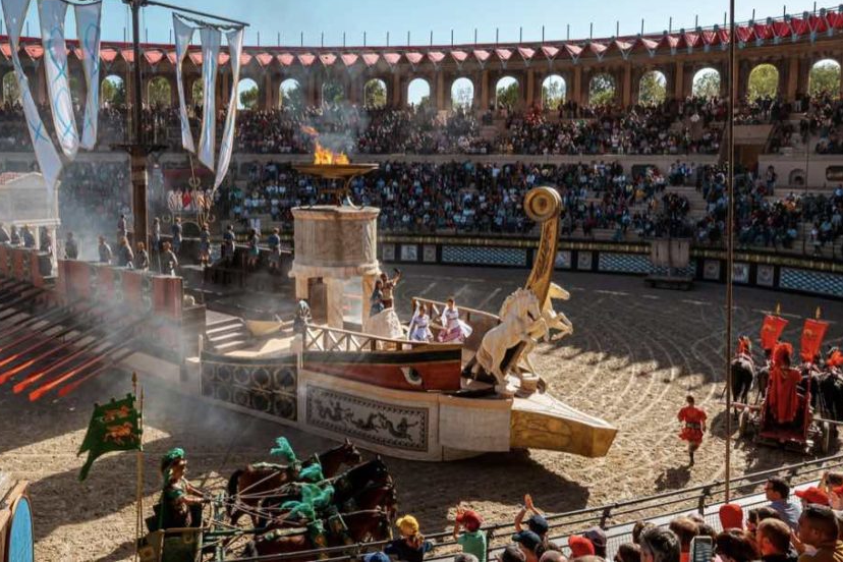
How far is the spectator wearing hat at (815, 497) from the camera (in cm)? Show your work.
Edges: (795, 494), (829, 495)
Real size ≈ 31.4 cm
Size in pixels = √((829 − 795)² + (495 − 494)²) = 34 px
Focal length ≈ 780 px
Distance from the camera = focal length × real size ÷ size in pixels = 780 × 31.4 ÷ 34 = 720.4 cm
